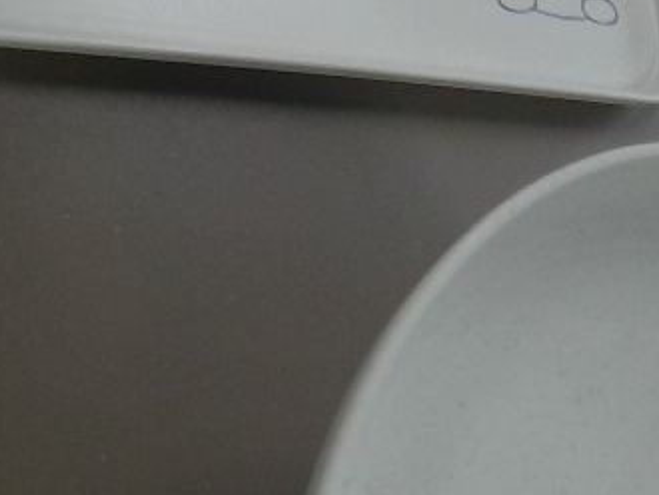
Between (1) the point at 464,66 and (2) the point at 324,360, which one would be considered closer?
(2) the point at 324,360

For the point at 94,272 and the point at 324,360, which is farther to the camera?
the point at 324,360

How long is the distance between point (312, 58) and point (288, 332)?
8.8 cm

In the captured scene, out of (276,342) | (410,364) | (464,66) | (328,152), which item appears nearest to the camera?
(410,364)

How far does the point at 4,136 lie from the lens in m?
0.245

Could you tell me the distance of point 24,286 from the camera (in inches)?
9.50

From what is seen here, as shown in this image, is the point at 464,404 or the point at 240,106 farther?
the point at 240,106

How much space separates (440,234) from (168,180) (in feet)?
0.314

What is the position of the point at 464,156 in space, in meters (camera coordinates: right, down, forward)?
(0.046, -0.031, 0.324)

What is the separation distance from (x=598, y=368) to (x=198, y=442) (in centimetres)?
11.0

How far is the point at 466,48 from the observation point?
1.088 feet

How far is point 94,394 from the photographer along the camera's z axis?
0.246 meters

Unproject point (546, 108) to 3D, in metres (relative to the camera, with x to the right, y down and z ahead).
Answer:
(0.078, -0.051, 0.348)

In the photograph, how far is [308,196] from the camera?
0.953ft

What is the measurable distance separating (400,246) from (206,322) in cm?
7.3

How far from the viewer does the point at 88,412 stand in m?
0.245

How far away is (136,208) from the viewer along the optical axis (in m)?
0.261

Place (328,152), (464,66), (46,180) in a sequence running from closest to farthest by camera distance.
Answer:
(46,180) → (328,152) → (464,66)

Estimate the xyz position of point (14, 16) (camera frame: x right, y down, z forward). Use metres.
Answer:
(-0.088, -0.065, 0.250)

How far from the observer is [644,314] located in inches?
8.20

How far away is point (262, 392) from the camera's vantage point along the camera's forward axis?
27.1 centimetres

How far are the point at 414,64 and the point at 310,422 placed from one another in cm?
12.6
